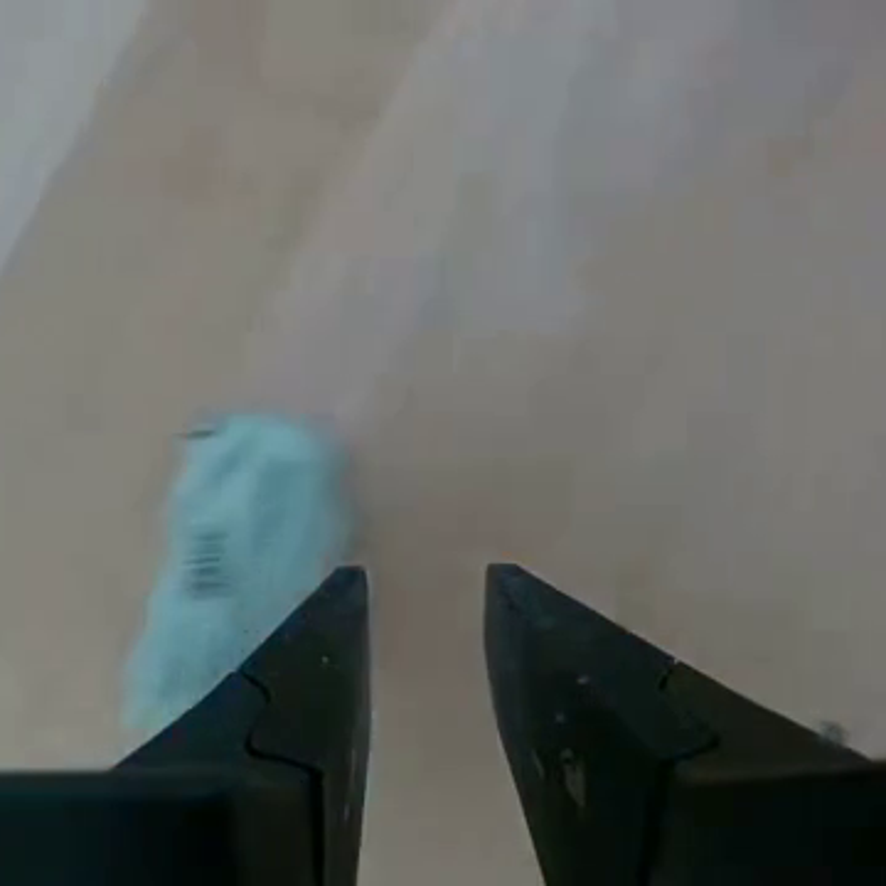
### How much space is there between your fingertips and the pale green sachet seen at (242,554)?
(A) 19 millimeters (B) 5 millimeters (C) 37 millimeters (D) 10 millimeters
C

